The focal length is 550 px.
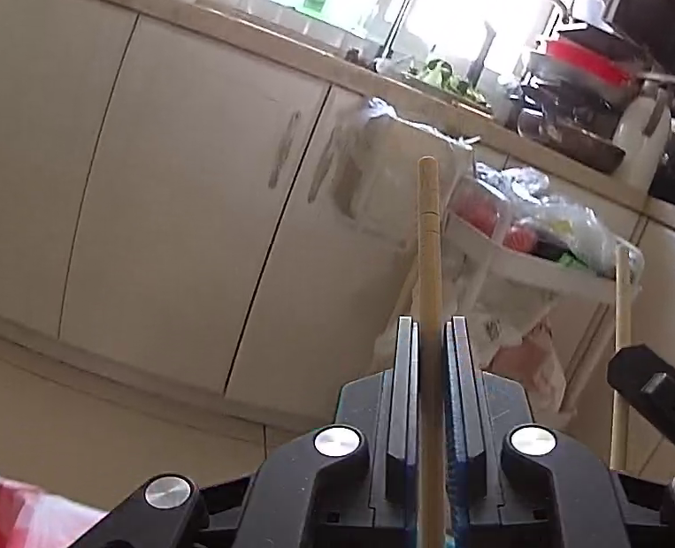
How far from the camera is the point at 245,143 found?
0.930m

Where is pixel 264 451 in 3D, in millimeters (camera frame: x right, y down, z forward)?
(-164, 381, 1123)

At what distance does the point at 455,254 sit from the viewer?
0.868 meters

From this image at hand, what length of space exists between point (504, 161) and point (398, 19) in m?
0.582

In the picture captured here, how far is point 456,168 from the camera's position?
2.713ft

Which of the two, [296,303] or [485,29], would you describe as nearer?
[296,303]

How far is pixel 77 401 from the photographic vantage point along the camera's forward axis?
1.011 metres

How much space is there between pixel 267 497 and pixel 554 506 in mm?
39

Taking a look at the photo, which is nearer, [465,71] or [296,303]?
[296,303]

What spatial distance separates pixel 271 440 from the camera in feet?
3.809

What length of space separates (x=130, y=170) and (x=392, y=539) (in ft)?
3.151

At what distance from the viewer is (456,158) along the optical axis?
2.701 ft

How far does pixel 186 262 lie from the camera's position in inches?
39.43

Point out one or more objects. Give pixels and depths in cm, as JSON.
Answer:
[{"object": "wooden chopstick", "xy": [430, 241], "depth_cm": 14.3}, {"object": "kitchen cabinets", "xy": [9, 153], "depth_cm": 88.1}]

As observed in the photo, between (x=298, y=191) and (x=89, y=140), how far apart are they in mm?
399

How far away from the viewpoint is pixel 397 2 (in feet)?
4.611

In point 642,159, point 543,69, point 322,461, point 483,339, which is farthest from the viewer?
point 543,69

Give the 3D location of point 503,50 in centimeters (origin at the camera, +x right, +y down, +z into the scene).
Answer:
(48.0, -65.2, 144.8)
